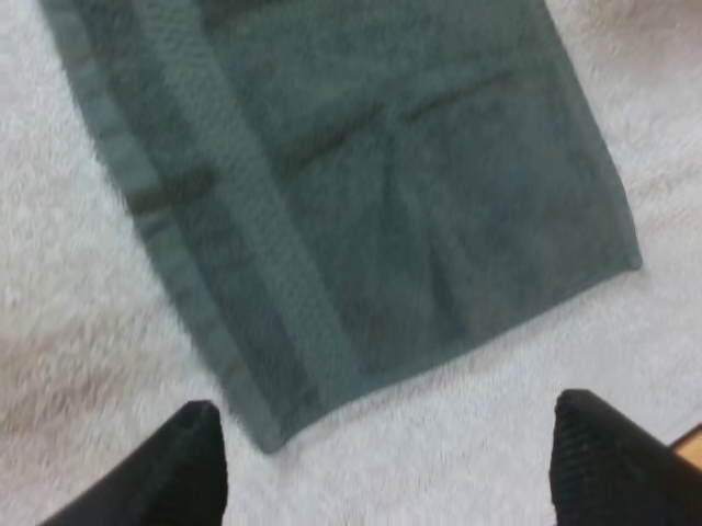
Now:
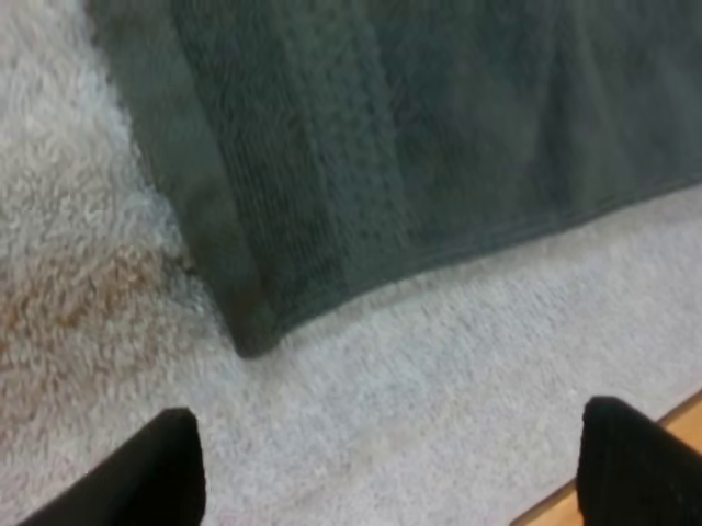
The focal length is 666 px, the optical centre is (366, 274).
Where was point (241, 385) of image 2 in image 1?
[268, 473]
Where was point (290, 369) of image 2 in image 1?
[296, 462]
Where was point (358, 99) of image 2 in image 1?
[310, 302]
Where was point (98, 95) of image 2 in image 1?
[173, 329]
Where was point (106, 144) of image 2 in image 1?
[179, 351]
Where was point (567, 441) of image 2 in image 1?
[525, 503]
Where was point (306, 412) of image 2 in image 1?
[312, 489]
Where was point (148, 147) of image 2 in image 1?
[199, 349]
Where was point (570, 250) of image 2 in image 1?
[484, 364]
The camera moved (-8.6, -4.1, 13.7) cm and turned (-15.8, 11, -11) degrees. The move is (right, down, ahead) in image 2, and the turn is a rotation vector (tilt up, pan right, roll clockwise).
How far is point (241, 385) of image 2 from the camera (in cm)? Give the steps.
Match in image 1: (268, 473)
Lens distortion: small
Corrected for the turn = (268, 473) rotated by (15.8, -11, 11) degrees = (119, 255)
Parallax in y = 255 - 385 = -130 px
Pixels from centre = 255 - 274 = -19 px
Depth = (focal length · move down - pixels from centre · move ahead) / parallax = (666 · (-4.1) - (-19) · 13.7) / (-130) = (-2730.6 - (-260.3)) / (-130) = -2470.3 / (-130) = 19.0 cm
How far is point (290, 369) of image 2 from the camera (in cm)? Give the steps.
Match in image 1: (296, 462)
Lens distortion: small
Corrected for the turn = (296, 462) rotated by (15.8, -11, 11) degrees = (150, 249)
Parallax in x = 150 - 290 = -140 px
Pixels from centre = 150 - 366 = -216 px
Depth = (focal length · move right - pixels from centre · move ahead) / parallax = (666 · (-8.6) - (-216) · 13.7) / (-140) = (-5727.6 - (-2959.2)) / (-140) = -2768.4 / (-140) = 19.8 cm
